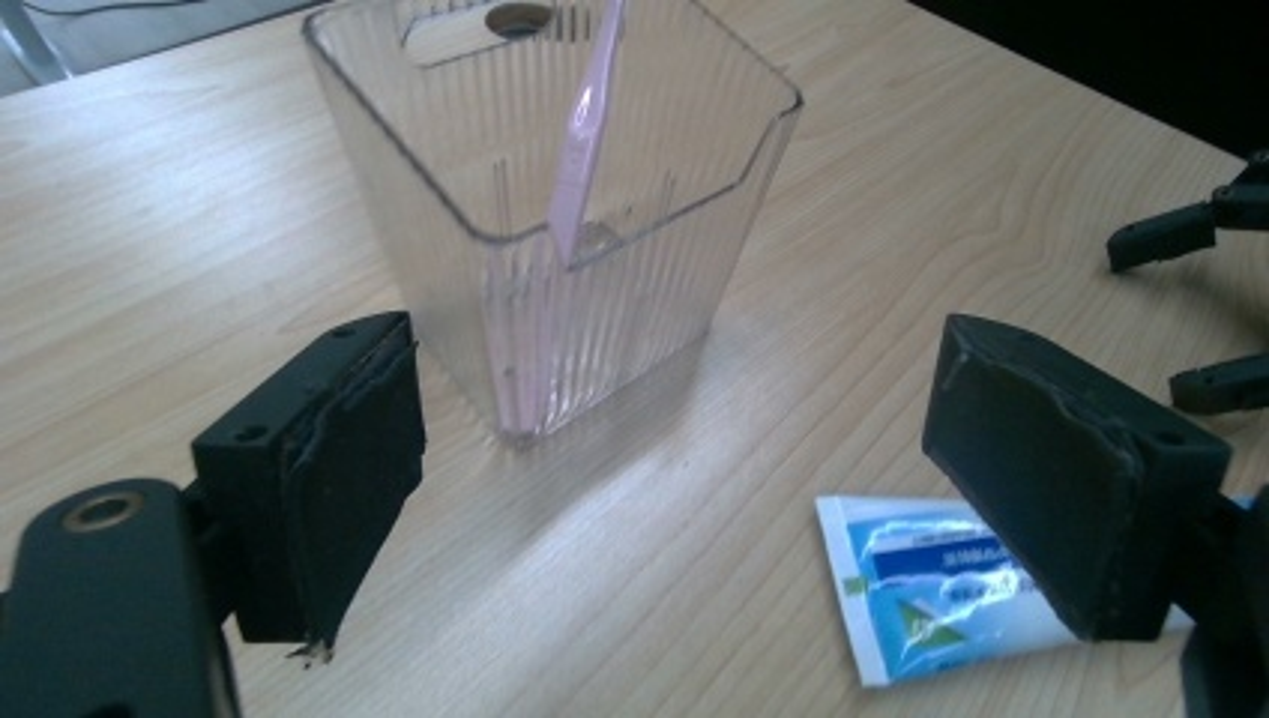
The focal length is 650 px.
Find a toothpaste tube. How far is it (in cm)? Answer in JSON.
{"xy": [944, 605], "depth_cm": 19.6}
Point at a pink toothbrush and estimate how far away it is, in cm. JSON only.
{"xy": [579, 157], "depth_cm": 21.0}
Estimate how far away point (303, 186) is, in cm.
29.5
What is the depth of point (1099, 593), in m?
0.061
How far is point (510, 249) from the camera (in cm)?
14.3
